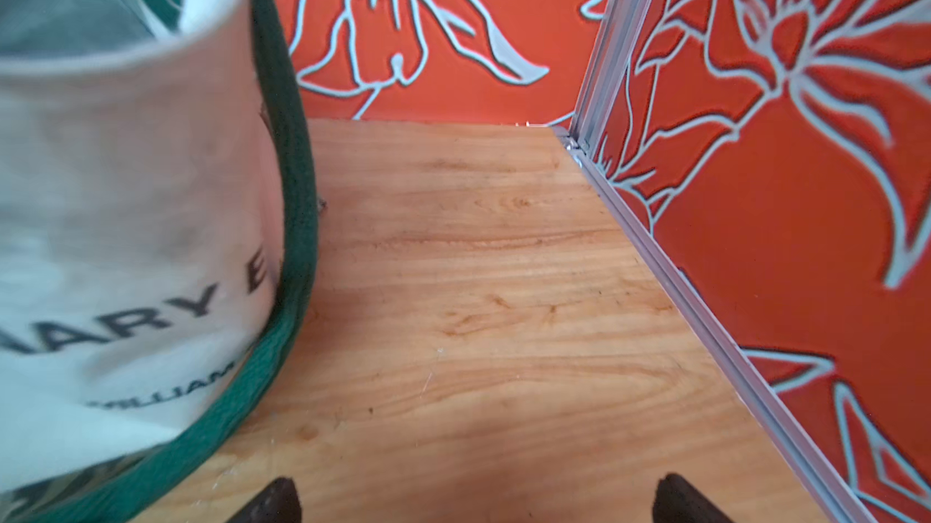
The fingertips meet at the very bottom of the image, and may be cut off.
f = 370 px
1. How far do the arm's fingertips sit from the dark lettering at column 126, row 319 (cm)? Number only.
10.4
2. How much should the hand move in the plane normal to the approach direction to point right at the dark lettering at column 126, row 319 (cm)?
left 9.5 and up 3.6
